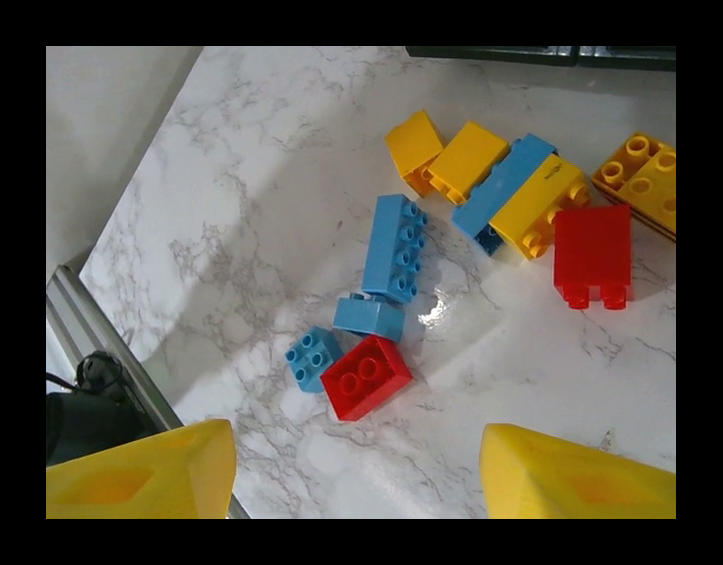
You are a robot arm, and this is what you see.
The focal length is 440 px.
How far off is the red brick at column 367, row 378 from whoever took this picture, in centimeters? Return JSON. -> {"value_cm": 26.2}
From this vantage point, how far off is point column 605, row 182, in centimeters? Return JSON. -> {"value_cm": 22.2}
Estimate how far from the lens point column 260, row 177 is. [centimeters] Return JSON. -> {"value_cm": 41.0}
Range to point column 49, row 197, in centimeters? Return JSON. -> {"value_cm": 56.1}
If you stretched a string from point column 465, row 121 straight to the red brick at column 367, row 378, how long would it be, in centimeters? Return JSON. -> {"value_cm": 18.6}
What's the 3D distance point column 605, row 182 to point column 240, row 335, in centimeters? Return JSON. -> {"value_cm": 28.1}
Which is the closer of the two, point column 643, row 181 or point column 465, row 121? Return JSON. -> {"value": "point column 643, row 181"}
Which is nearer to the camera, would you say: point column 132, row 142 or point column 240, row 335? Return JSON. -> {"value": "point column 240, row 335"}
